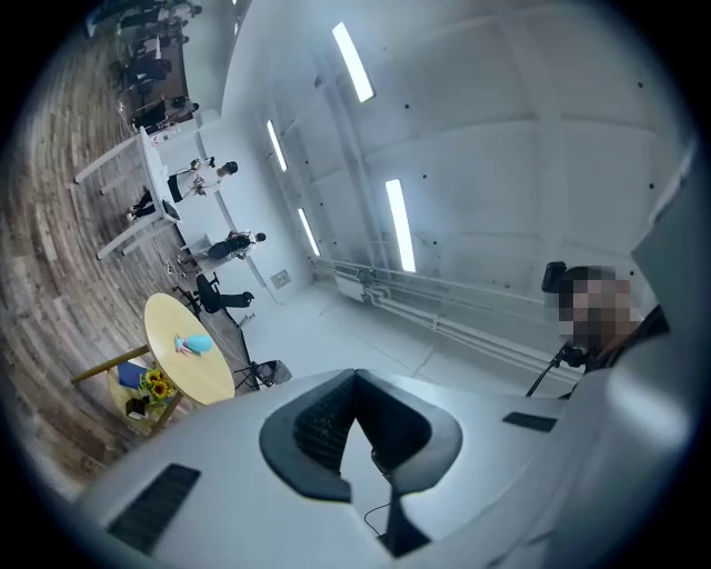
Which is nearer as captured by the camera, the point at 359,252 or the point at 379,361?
the point at 379,361

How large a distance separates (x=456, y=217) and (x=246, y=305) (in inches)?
163.72

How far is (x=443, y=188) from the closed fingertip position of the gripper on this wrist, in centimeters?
317.7

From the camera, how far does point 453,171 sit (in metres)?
2.16

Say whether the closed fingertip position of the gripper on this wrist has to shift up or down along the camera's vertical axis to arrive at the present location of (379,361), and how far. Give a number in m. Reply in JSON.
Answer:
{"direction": "down", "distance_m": 1.455}

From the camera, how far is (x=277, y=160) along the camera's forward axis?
171.41 inches

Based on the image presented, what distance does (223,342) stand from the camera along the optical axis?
3.04m

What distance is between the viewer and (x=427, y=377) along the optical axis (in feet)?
8.18

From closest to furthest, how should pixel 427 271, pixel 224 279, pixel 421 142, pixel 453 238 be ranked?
pixel 421 142
pixel 453 238
pixel 427 271
pixel 224 279

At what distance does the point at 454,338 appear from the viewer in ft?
8.33

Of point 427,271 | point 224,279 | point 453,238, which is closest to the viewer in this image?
point 453,238

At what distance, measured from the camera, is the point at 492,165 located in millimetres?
1715

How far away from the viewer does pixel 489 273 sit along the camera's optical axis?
262.2 cm

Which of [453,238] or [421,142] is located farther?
[453,238]

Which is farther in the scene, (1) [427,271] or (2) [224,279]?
(2) [224,279]

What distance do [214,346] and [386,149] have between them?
146.18 inches

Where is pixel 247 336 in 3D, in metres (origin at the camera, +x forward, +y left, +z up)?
(4.685, 3.495, -1.704)

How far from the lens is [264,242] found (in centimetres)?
516.9

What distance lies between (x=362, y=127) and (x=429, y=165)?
5.139 feet

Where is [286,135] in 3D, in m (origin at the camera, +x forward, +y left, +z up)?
(3.580, 1.968, 4.126)

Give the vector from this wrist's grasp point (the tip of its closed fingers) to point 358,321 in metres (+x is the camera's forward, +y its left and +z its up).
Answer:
(4.024, -0.029, -0.920)

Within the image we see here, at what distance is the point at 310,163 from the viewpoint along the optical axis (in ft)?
12.98

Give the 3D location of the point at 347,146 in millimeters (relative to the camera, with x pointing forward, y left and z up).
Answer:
(2787, 190, 2710)

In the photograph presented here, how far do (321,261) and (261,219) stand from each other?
2.50 metres

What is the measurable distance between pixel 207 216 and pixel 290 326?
4.12 m

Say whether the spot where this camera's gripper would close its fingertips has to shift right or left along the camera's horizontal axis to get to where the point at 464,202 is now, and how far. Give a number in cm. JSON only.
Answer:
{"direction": "right", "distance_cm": 175.5}

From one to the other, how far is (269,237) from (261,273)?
4.208ft
